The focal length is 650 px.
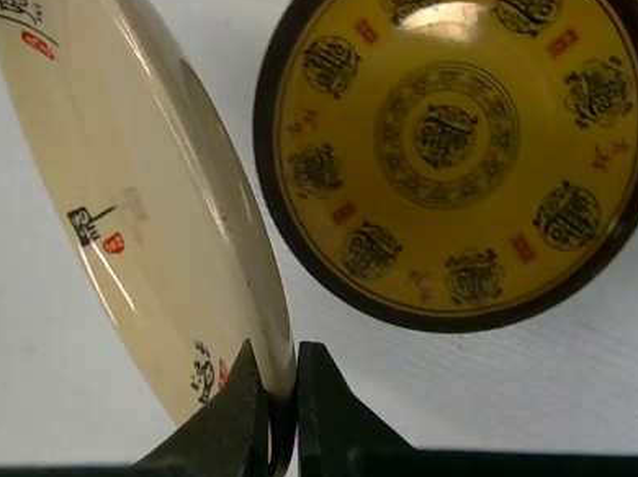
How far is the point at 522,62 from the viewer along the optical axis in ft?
0.737

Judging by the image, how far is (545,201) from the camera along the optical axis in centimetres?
22.8

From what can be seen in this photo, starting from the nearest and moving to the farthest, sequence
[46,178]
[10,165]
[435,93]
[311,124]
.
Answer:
[46,178] → [435,93] → [311,124] → [10,165]

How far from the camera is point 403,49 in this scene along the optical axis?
243 mm

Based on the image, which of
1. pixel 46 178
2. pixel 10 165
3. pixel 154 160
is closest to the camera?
pixel 154 160

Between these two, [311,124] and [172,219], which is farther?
[311,124]

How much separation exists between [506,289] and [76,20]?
16.7 centimetres

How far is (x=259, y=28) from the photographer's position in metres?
0.285

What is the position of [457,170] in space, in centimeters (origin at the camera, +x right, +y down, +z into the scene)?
(5.1, -2.5, 24.1)

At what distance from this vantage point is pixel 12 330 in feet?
1.246

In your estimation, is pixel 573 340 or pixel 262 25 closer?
pixel 573 340

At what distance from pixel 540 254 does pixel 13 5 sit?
18.4 centimetres

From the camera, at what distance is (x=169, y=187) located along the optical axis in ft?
0.577

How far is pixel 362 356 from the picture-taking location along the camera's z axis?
291 mm

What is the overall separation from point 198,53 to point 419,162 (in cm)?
12.2

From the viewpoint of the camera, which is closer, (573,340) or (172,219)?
(172,219)

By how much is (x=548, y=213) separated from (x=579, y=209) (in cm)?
1.0

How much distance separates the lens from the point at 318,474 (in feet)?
0.240

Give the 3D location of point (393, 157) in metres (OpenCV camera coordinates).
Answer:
(0.028, -0.031, 0.251)

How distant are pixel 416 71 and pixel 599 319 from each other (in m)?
0.117

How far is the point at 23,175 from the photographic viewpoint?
355 millimetres

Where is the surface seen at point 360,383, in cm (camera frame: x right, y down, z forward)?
(1.9, 6.6, 29.3)

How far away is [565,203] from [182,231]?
0.431 ft
